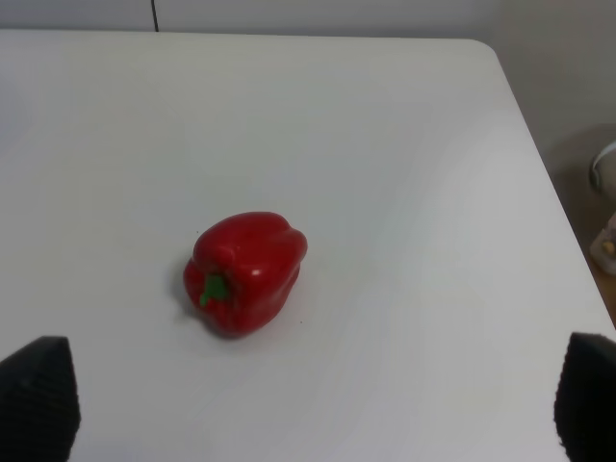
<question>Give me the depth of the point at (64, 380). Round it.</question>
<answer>11 cm</answer>
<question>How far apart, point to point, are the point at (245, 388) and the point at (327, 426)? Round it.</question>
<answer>6 cm</answer>
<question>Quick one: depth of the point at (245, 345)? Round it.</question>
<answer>41 cm</answer>
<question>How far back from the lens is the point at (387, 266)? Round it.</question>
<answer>47 cm</answer>
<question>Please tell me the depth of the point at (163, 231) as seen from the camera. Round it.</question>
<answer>47 cm</answer>
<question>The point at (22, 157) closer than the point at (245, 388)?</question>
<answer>No</answer>
